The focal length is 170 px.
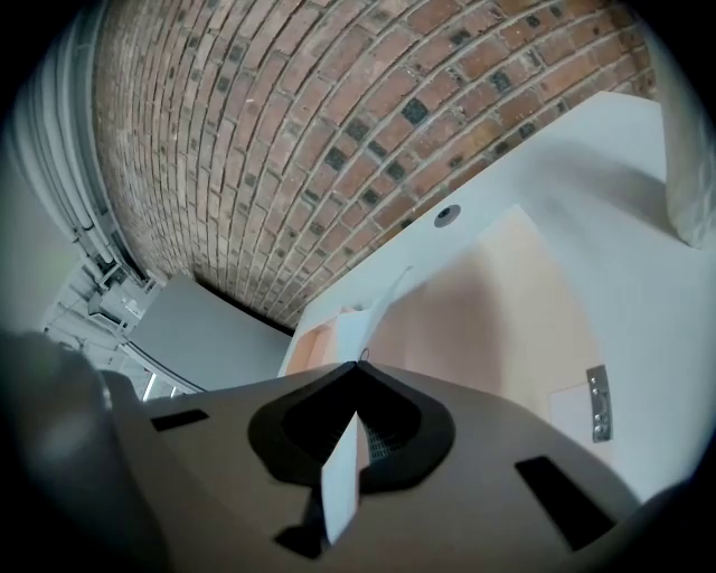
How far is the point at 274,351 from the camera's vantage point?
3.011ft

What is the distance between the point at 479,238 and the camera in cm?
20.3

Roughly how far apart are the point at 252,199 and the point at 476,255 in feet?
1.854

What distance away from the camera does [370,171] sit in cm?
33.5

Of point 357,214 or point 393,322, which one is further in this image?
point 357,214

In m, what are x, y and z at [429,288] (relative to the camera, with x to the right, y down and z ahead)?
(0.105, 0.011, 0.238)

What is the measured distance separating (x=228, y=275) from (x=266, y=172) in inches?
26.31

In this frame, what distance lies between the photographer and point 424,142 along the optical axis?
268 millimetres

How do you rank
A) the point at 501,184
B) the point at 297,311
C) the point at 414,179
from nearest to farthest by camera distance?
the point at 501,184 → the point at 414,179 → the point at 297,311

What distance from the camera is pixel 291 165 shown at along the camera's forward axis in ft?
1.130

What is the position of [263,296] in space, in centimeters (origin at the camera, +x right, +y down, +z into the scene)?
(-51.5, 8.3, 84.9)

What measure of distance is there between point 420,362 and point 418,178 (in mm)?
356

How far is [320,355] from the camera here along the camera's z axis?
0.389m

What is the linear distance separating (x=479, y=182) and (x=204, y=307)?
127.7 centimetres

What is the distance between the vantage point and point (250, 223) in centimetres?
49.6

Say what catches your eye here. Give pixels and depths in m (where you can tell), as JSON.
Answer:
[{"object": "metal clip", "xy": [601, 402]}, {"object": "folder", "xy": [492, 315], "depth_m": 0.141}, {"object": "sheet", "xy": [341, 481]}]

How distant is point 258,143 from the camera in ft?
1.005

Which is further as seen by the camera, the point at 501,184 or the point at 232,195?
the point at 232,195
